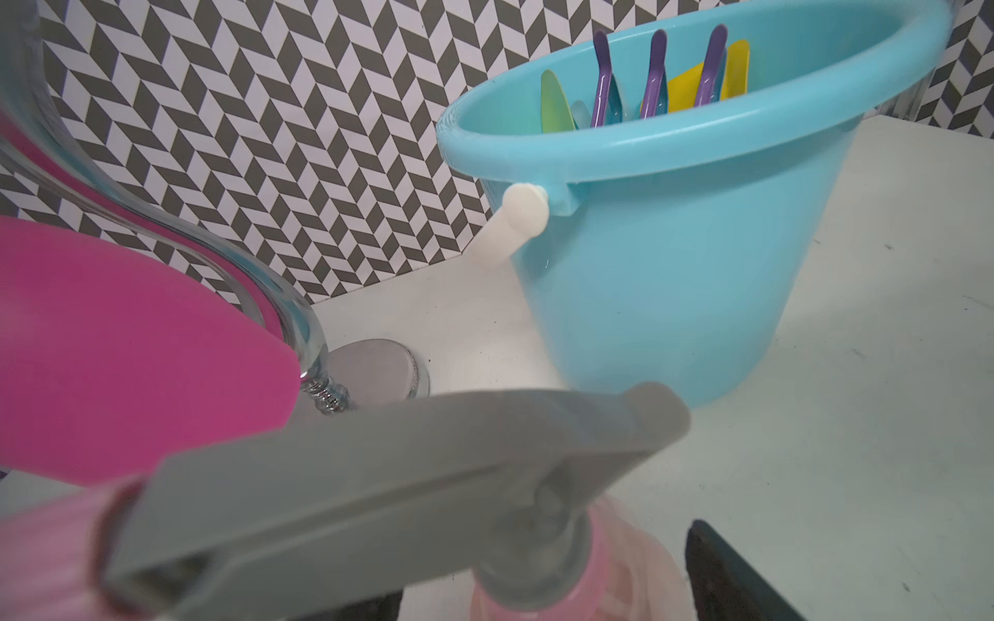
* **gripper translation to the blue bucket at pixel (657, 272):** right by 59 millimeters / up by 40 millimeters / forward by 78 millimeters
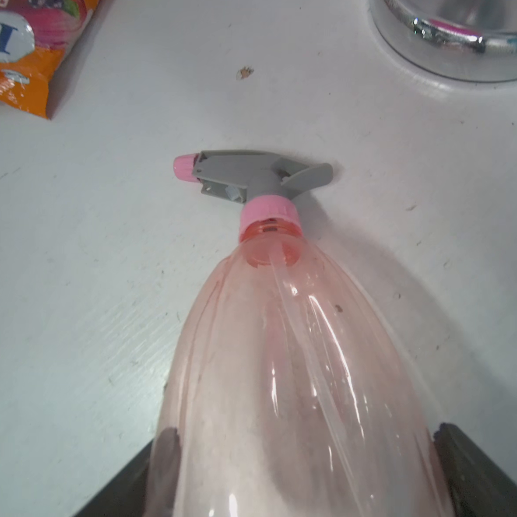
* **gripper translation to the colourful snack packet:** left by 200 millimeters / up by 129 millimeters / forward by 183 millimeters
